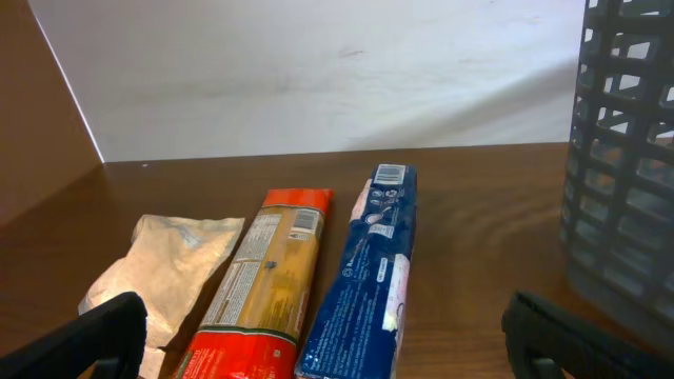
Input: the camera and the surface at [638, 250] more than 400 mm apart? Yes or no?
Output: No
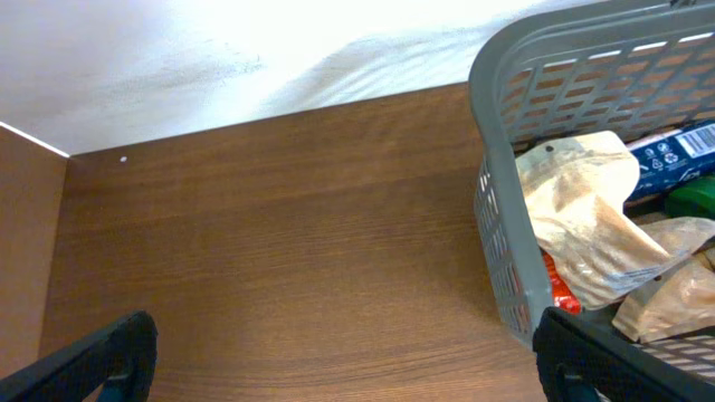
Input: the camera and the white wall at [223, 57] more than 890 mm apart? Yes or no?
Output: No
